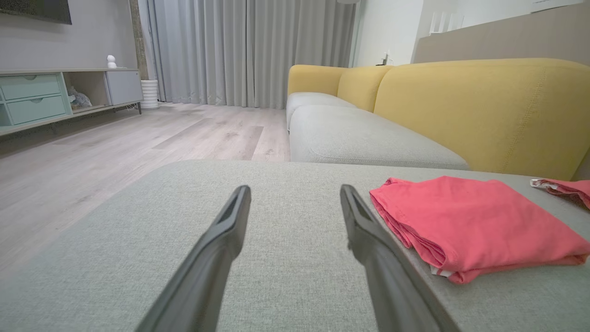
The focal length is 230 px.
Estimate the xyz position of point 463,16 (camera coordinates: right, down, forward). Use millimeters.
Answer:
(1220, -1155, 1548)

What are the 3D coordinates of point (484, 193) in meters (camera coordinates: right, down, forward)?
(0.261, 0.024, 0.301)

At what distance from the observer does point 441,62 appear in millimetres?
1060

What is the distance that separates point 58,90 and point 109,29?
50.93 inches

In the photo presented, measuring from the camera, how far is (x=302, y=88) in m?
2.795

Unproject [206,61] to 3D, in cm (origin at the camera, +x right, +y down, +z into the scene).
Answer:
(-132.6, -173.8, 336.2)

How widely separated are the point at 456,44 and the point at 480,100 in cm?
78.3

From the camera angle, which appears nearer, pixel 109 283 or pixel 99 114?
pixel 109 283

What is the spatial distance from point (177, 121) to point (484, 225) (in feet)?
8.855

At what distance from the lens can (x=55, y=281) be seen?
0.200 m

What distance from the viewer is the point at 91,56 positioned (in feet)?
7.038

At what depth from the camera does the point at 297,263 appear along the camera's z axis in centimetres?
23.2

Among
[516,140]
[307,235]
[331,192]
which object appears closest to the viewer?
[307,235]

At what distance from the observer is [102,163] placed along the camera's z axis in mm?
1298

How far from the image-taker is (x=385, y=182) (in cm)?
41.1

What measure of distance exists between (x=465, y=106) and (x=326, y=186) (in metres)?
0.774

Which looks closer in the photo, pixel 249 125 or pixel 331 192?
pixel 331 192

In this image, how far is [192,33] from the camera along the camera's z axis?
3.212 meters

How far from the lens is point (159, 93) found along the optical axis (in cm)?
349.6

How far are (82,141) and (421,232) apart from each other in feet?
7.397

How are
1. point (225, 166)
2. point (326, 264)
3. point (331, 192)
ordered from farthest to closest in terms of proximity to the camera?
point (225, 166)
point (331, 192)
point (326, 264)

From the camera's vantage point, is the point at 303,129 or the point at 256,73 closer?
the point at 303,129

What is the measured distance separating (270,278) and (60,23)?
2.818 metres
